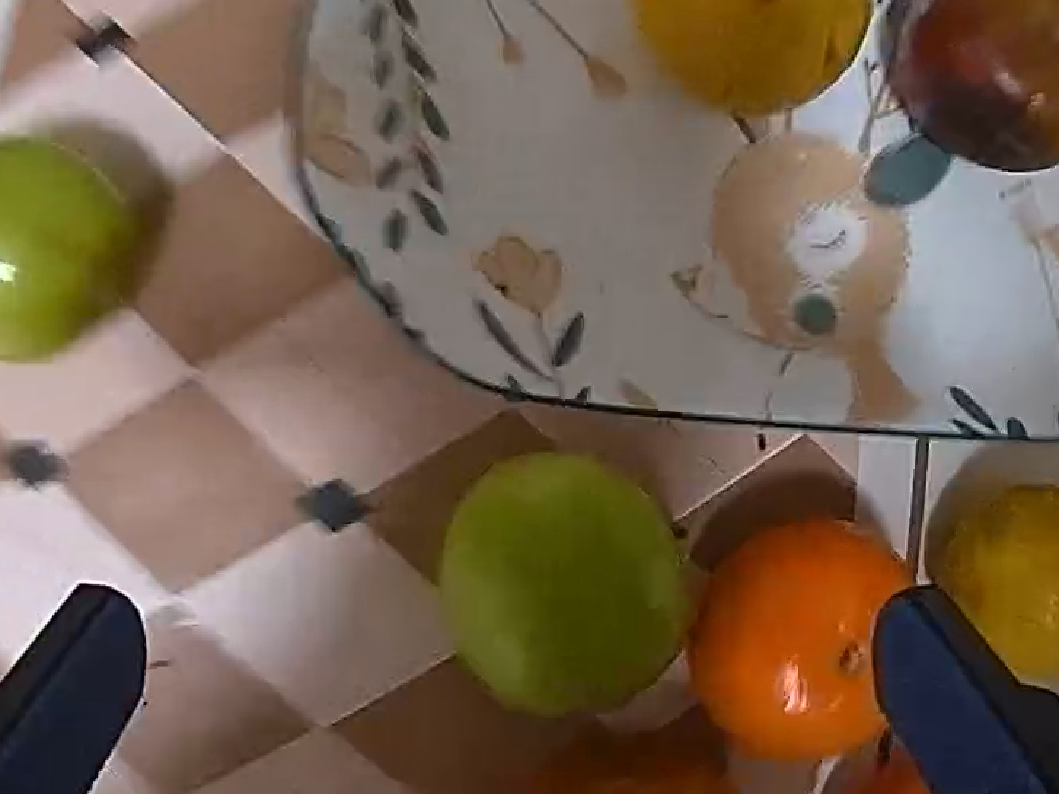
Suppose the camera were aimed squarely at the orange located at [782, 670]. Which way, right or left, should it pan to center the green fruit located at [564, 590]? Left.
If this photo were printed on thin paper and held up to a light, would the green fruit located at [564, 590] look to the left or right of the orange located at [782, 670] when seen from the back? Right.
